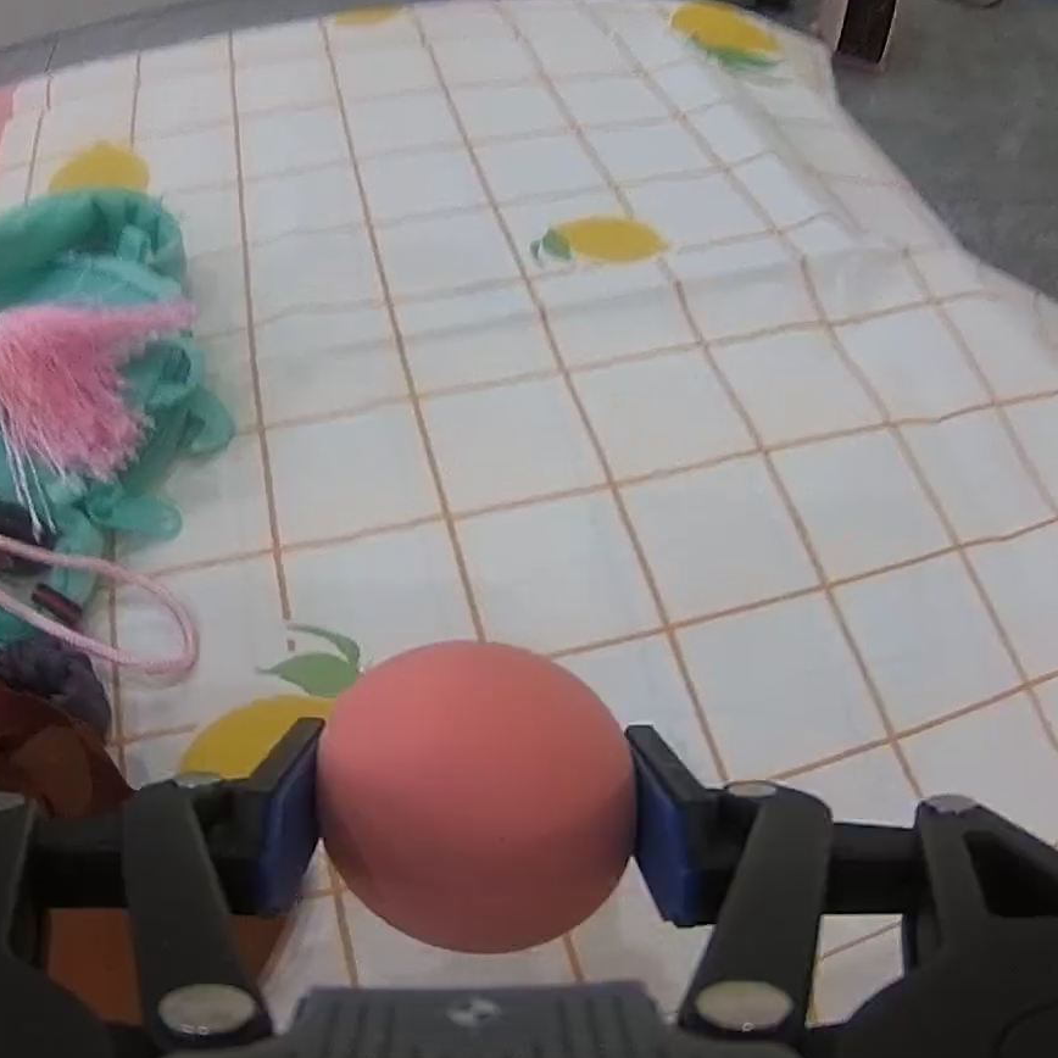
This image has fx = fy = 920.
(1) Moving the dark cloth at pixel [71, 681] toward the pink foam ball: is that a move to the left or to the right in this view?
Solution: right
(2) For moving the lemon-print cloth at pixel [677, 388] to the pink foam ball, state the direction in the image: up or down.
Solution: down
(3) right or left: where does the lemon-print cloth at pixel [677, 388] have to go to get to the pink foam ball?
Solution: left
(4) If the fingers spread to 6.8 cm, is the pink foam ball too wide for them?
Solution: no
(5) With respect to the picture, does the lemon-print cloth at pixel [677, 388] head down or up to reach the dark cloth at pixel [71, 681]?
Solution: down
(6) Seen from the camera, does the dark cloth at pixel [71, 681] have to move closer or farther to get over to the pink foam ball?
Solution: closer
